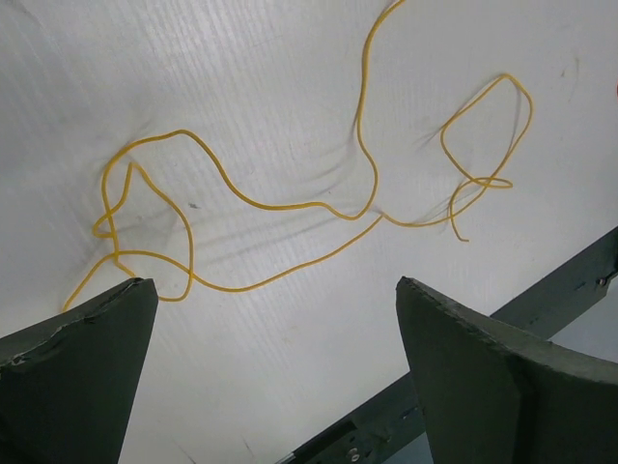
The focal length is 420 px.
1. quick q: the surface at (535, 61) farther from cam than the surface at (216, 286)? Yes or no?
Yes.
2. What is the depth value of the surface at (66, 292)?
21.0 centimetres.
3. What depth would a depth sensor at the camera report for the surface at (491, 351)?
8.5 centimetres.
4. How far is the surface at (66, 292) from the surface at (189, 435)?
15.8 centimetres.
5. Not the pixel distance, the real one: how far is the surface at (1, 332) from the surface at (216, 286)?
11.6 centimetres.
